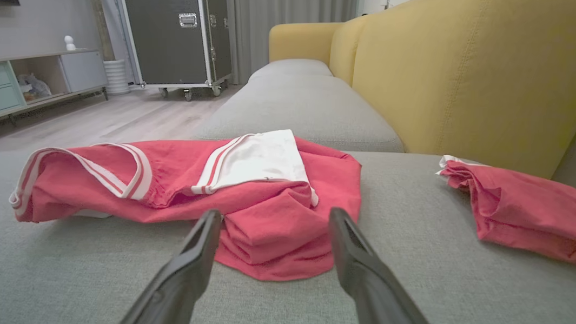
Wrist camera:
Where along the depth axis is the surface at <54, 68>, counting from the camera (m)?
~2.22 m

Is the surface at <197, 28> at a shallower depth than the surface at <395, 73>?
no

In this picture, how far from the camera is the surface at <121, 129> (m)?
~1.85 m

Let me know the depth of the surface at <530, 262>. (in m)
~0.24 m

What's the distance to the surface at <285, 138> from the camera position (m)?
~0.35 m

